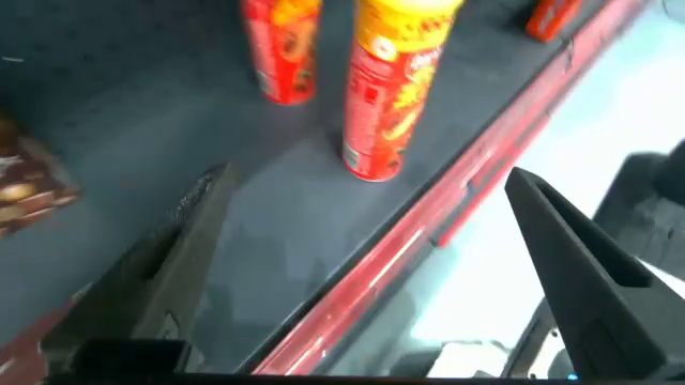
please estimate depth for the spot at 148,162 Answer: 368 mm
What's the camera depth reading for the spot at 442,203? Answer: 402 mm
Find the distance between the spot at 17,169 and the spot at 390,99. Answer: 312 mm
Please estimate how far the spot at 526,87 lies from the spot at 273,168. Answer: 381 mm
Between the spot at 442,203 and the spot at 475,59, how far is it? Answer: 256 mm
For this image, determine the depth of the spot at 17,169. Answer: 284 mm
